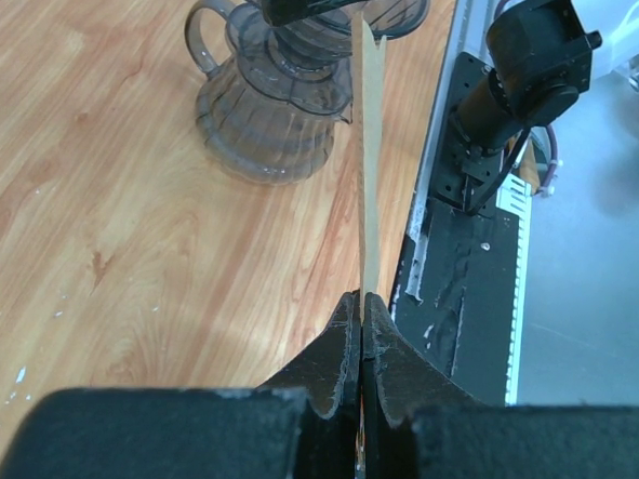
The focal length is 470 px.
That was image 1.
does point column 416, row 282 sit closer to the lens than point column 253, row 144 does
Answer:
No
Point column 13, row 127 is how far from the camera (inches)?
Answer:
Approximately 13.0 inches
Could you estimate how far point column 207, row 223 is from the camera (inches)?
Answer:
Approximately 13.8 inches
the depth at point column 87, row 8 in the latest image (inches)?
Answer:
Approximately 15.0 inches
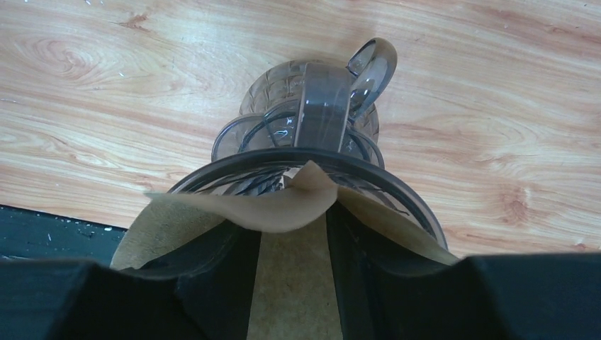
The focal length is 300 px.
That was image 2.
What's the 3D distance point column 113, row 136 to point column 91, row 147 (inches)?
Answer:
Approximately 1.1 inches
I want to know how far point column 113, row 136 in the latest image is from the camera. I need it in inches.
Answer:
Approximately 10.8 inches
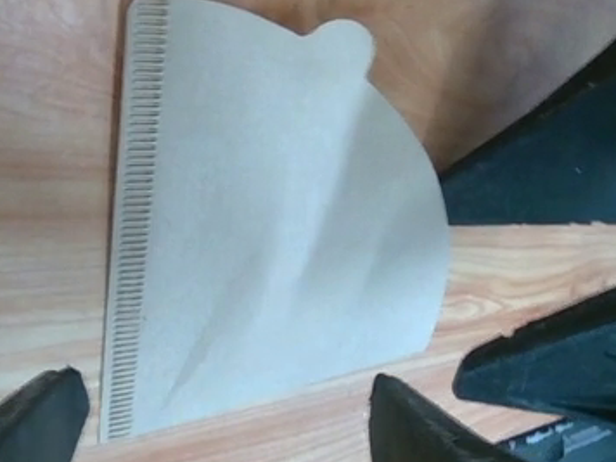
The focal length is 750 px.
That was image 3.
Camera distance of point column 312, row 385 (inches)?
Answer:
Approximately 9.6 inches
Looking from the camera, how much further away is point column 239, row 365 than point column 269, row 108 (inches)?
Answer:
Approximately 1.5 inches
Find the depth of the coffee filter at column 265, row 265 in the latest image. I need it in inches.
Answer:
Approximately 8.2 inches
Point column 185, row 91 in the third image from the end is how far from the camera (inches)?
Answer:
Approximately 15.2 inches
